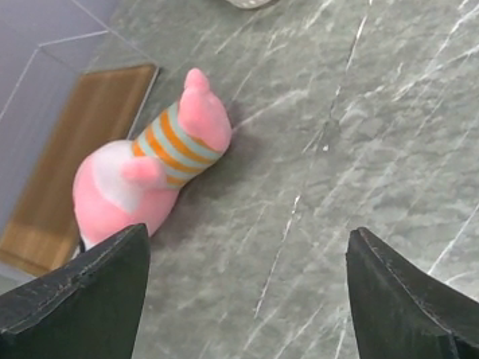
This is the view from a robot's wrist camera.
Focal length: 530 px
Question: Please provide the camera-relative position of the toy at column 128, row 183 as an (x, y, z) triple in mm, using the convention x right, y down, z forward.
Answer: [-117, 8, 460]

